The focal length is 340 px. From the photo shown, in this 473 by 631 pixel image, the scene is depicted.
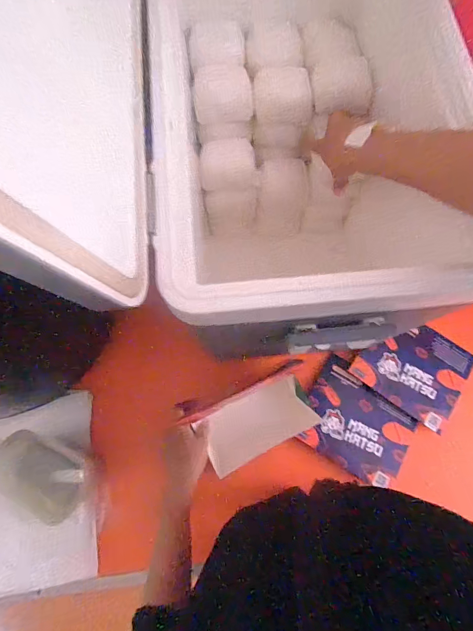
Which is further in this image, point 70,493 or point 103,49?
point 70,493

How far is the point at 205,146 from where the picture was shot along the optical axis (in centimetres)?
49.2

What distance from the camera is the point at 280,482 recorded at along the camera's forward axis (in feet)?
1.718

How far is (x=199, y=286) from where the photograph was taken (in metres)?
0.286

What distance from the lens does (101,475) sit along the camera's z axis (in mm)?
549

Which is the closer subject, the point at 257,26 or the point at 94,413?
the point at 257,26

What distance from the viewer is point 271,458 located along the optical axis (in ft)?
1.752

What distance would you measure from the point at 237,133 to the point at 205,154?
54 mm

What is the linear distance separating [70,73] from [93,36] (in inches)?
1.98

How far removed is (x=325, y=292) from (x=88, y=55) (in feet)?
0.944

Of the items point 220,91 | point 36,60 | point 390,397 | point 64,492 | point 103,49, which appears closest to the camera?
point 36,60

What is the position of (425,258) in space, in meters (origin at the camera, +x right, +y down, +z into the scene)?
(0.284, -0.086, 0.514)

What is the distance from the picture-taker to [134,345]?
0.609 metres

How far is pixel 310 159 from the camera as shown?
51.6 centimetres

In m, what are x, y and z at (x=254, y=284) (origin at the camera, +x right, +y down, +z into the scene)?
(0.016, -0.028, 0.305)

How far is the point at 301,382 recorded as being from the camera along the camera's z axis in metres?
0.578

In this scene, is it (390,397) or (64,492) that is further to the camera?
(390,397)

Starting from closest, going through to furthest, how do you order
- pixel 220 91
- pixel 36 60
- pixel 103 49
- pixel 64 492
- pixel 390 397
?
1. pixel 36 60
2. pixel 103 49
3. pixel 220 91
4. pixel 64 492
5. pixel 390 397

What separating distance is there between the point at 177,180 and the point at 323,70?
0.356 meters

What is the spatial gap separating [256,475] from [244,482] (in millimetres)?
22

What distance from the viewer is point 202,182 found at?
0.514 metres

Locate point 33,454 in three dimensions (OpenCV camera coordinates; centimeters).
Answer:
(-30.3, 20.7, 51.0)

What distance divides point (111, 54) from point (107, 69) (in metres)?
0.018
